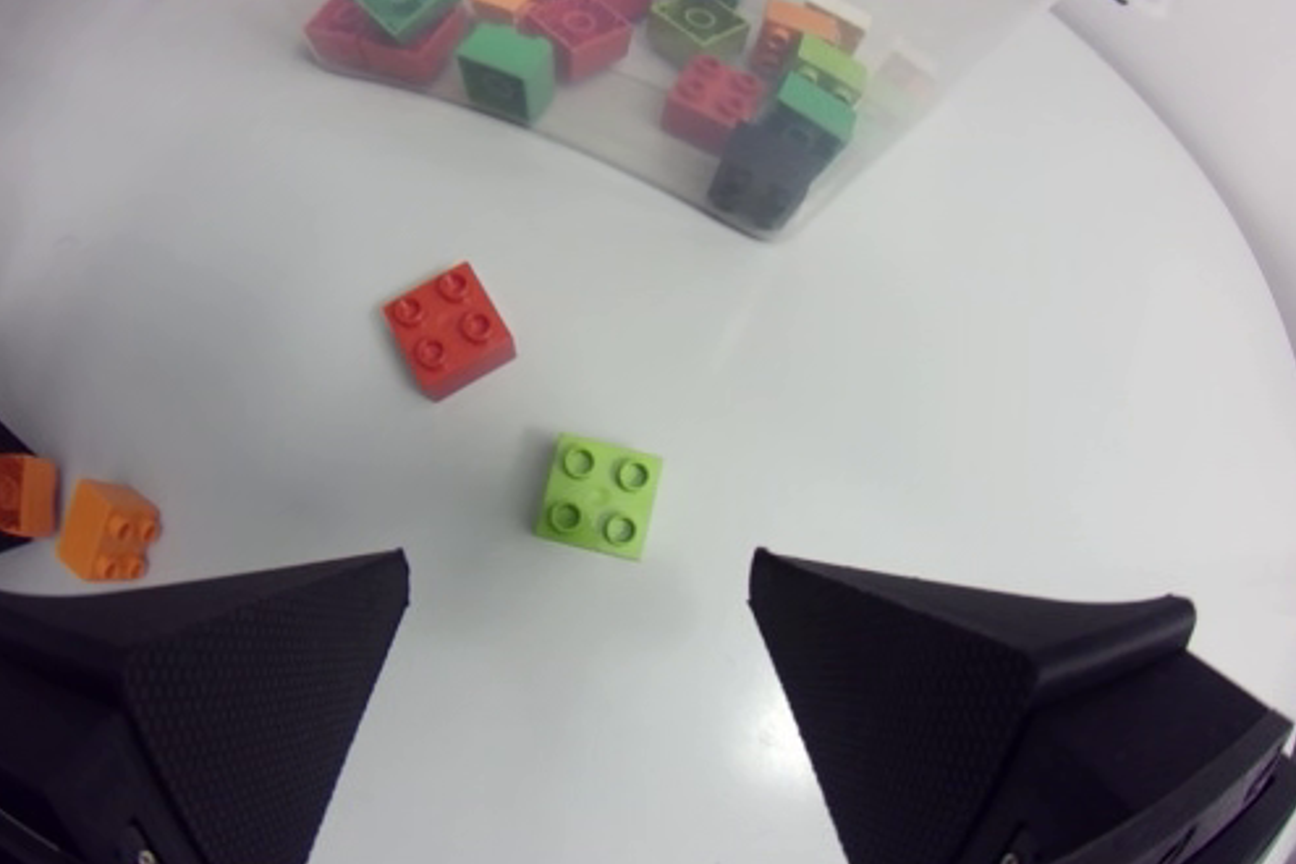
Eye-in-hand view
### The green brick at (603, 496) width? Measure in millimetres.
31 mm

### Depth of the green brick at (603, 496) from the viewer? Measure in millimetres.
171 mm

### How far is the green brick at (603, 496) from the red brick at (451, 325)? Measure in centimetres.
6.9 cm

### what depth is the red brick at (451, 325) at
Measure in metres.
0.179 m

